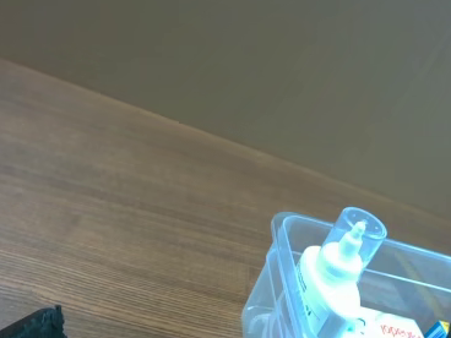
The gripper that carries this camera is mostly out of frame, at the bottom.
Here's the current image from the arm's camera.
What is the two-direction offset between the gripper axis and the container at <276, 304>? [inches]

0.5 in to the right, 4.3 in down

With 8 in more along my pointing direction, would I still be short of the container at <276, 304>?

No

